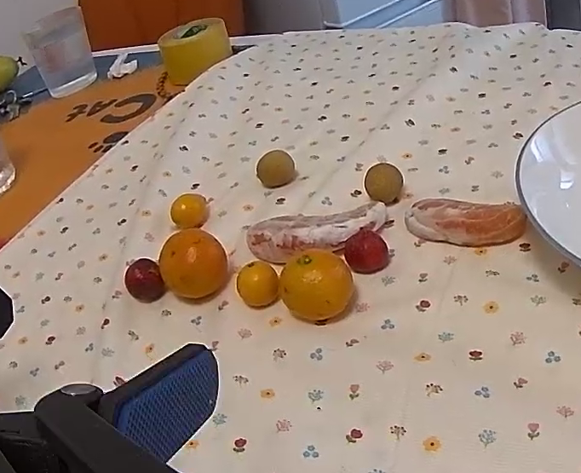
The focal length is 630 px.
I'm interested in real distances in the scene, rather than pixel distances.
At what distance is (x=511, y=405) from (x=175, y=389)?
0.648 feet

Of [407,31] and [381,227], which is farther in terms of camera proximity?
[407,31]

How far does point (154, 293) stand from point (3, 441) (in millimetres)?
315

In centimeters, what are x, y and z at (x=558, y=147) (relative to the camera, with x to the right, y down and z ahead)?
(16.4, -5.5, 36.4)

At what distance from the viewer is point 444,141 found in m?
0.457

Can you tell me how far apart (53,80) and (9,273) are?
15.87 inches

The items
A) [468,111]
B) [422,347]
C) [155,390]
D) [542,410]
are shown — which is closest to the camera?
[155,390]

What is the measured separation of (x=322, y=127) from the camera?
1.701ft

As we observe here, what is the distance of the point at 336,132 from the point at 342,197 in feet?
0.317

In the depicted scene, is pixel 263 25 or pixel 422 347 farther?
pixel 263 25

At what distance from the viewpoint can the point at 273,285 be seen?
0.362 meters

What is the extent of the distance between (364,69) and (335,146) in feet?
0.469

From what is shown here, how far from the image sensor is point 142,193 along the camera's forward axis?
0.500 m

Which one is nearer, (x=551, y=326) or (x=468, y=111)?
(x=551, y=326)

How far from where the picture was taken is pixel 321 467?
27.1 cm

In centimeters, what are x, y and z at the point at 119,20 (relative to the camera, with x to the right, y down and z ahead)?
(-40.4, -47.6, 135.4)

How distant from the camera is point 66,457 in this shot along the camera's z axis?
7.8cm

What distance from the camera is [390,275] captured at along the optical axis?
14.10 inches

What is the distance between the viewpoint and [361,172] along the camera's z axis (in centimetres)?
44.5

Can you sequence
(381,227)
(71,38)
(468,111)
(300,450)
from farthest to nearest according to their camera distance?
(71,38), (468,111), (381,227), (300,450)

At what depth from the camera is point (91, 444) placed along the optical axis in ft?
0.255

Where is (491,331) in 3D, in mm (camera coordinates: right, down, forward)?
(99, 48, 302)
